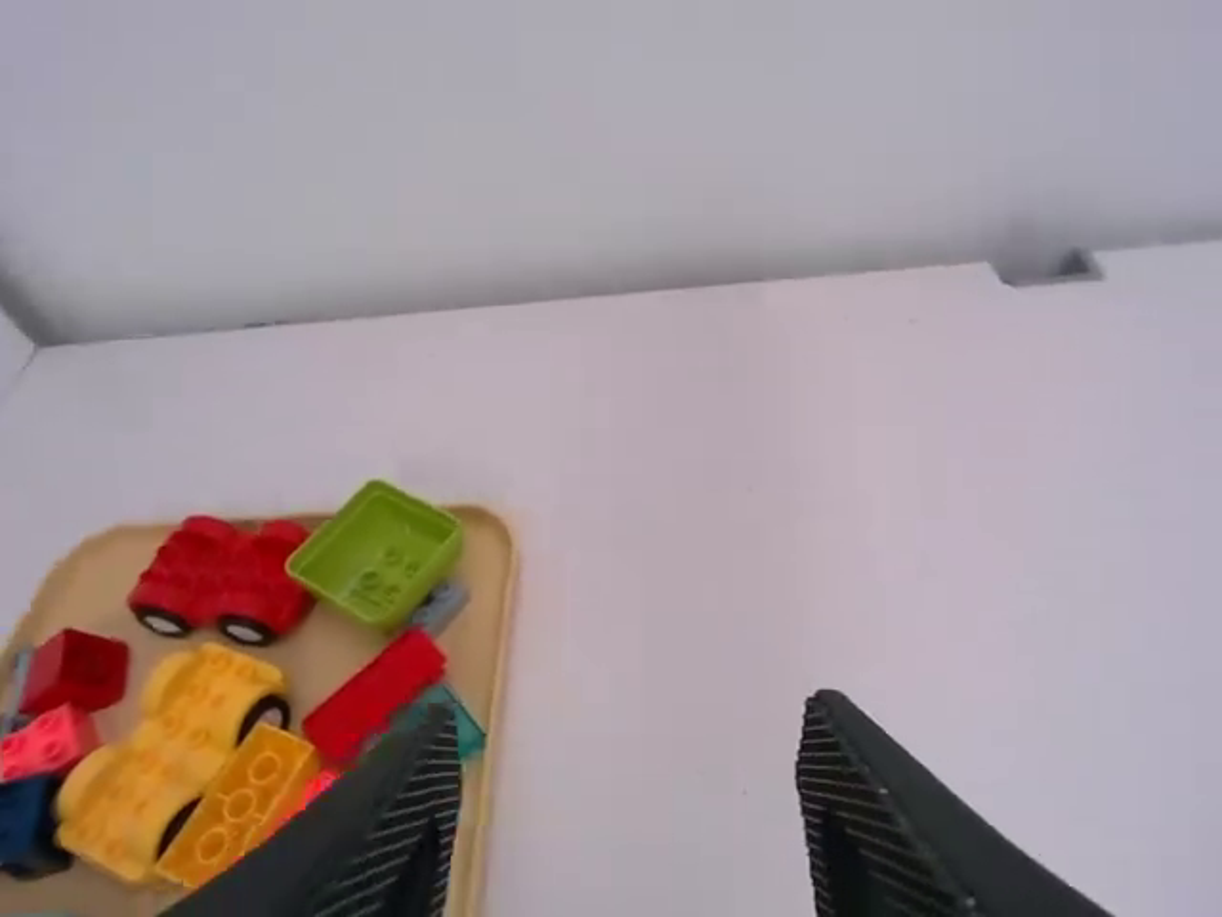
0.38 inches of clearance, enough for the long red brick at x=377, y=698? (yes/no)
No

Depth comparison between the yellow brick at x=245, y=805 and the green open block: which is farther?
green open block

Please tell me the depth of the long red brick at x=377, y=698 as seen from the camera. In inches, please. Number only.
12.7

